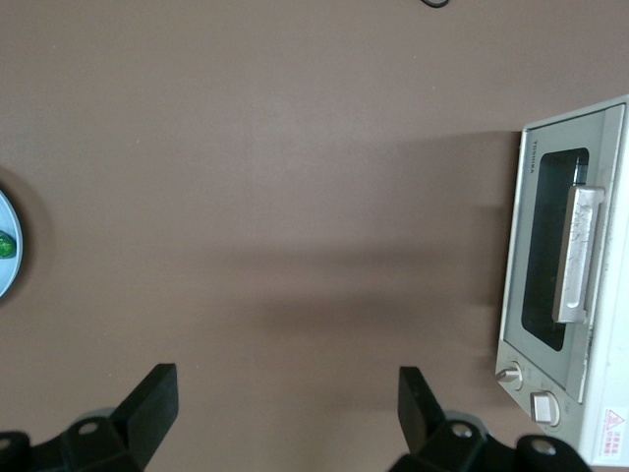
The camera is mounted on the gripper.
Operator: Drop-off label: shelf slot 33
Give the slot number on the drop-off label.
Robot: Slot 33
Operator: wrist cam says up or down from the gripper axis for the smooth silver bar handle @ column 581, row 253?
Robot: up
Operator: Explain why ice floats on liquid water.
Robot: Ice is less dense than liquid water because its molecules spread out into an open crystal structure when it freezes.
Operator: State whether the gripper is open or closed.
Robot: It is open.
Operator: What lateral correction lines the TCP up with the smooth silver bar handle @ column 581, row 253? Roughly is fine.
Robot: right 262 millimeters
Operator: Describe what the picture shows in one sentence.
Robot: Two black gripper fingers reach over a plain brownish surface, with a white and silver toy-like oven on the right and part of a light blue round dish holding something green at the left edge.
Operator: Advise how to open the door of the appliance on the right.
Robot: Grip the silver bar handle firmly and pull the door gently along its hinge while keeping the body steady.
